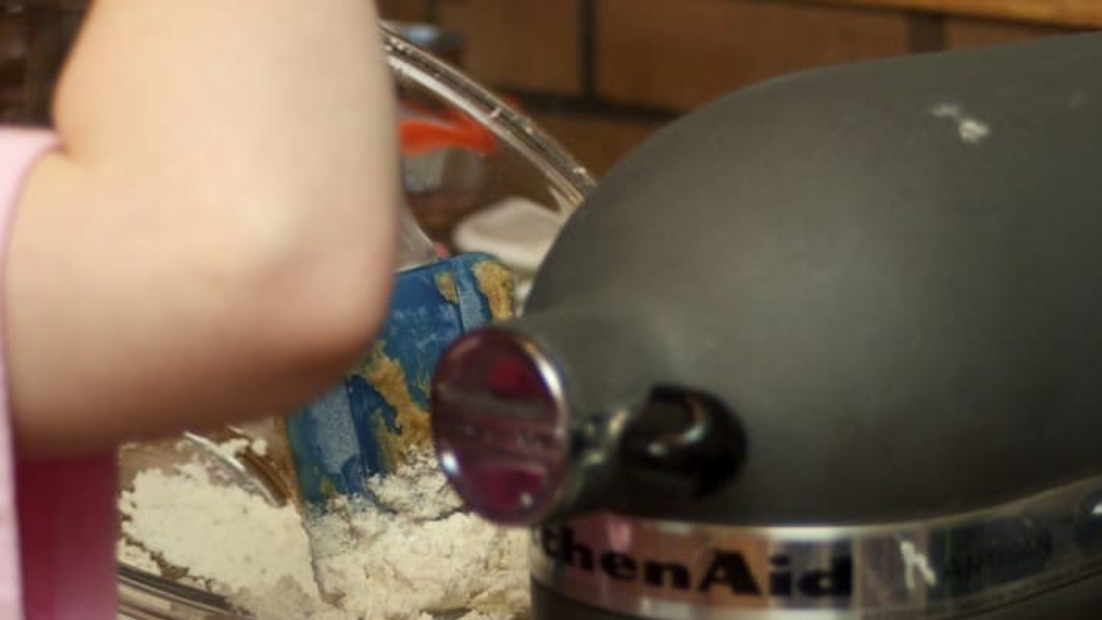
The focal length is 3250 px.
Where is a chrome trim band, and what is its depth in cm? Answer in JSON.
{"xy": [997, 537], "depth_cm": 63.5}
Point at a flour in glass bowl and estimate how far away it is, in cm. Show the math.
Location: (277, 564)
Endpoints: (118, 548), (525, 594)
Apparent span = √((525 - 118)² + (594 - 548)²) = 410 px
True span ≈ 10.2 cm
Distance = focal length × true span / apparent span = 3250 × 10.2 / 410 = 80.9 cm
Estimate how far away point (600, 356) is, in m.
0.594
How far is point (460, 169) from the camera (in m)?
0.986
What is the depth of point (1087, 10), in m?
1.086
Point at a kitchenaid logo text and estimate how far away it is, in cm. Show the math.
Location: (702, 568)
Endpoints: (542, 553), (850, 586)
Apparent span = √((850 - 542)² + (586 - 553)²) = 310 px
True span ≈ 5.9 cm
Distance = focal length × true span / apparent span = 3250 × 5.9 / 310 = 61.9 cm
